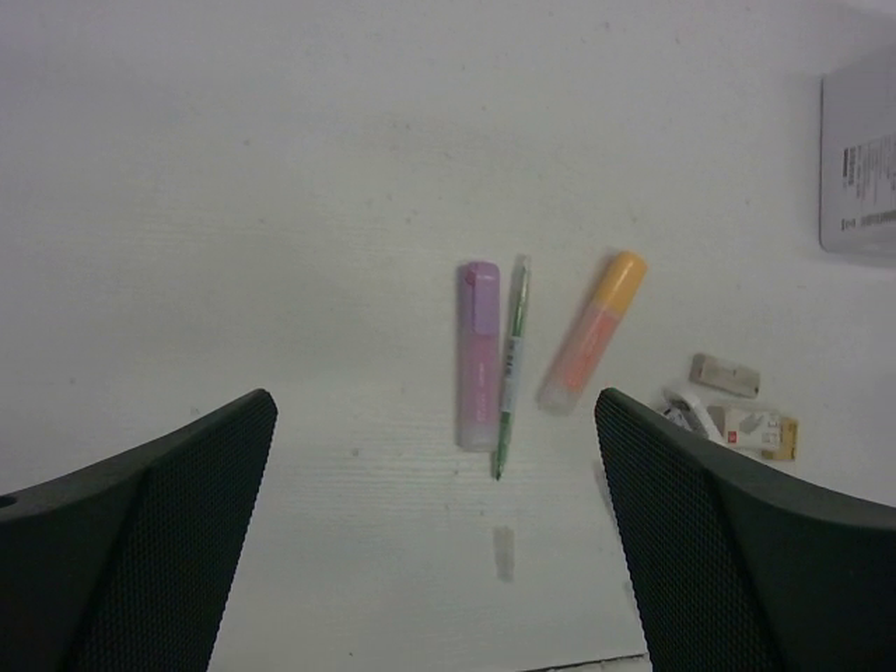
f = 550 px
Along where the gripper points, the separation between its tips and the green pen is 0.163m.
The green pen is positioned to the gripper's right.
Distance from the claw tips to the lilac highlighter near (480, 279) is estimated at 0.196m.
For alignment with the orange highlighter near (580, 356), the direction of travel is right.
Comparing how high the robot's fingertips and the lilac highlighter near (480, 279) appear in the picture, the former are lower.
